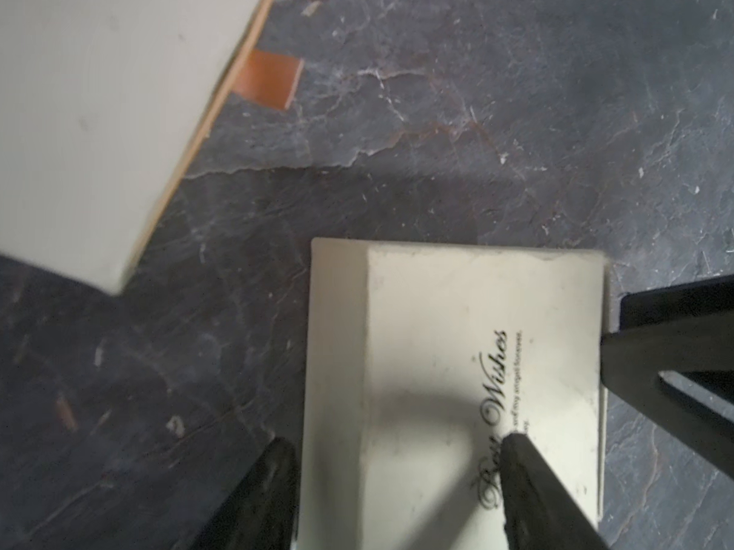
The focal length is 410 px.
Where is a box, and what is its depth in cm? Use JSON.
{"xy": [453, 340], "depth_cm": 9.2}
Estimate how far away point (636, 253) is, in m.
0.190
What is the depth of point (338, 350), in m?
0.094
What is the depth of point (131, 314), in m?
0.091
